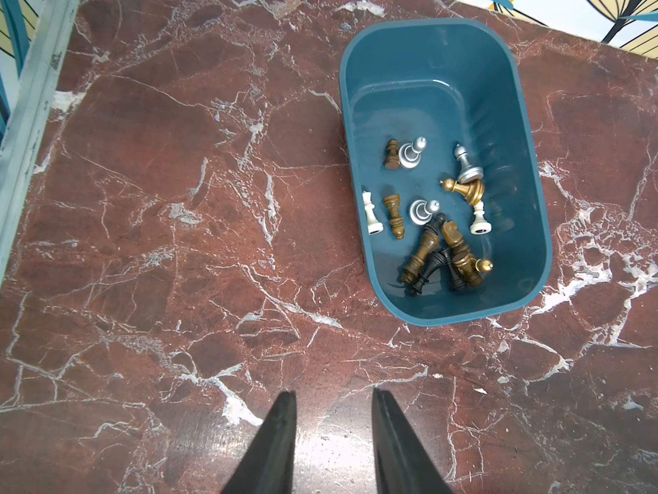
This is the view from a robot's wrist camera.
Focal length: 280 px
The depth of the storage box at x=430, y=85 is 0.30 m.
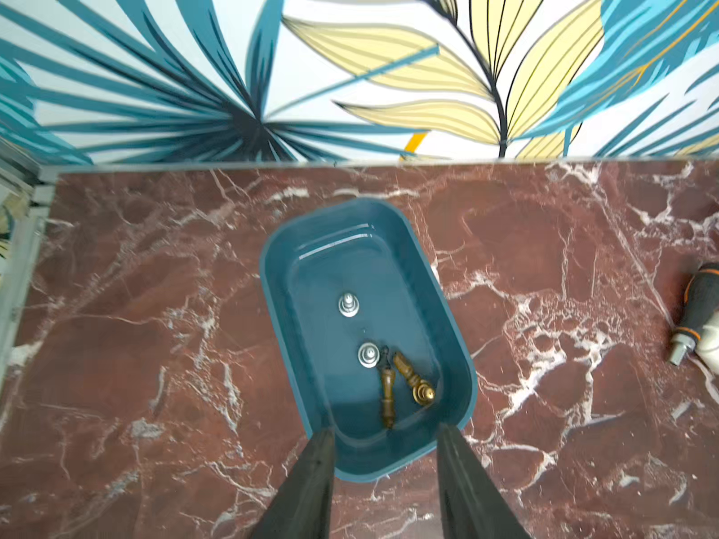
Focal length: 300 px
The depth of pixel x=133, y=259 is 0.38 m.
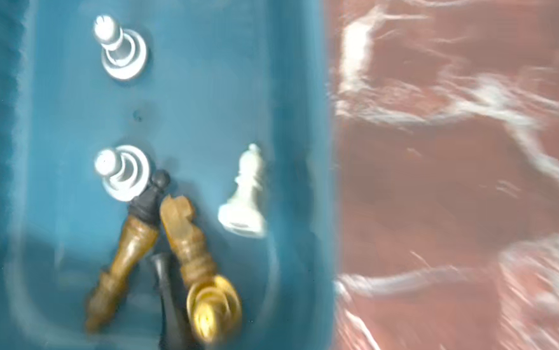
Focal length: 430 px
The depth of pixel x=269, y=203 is 0.20 m.
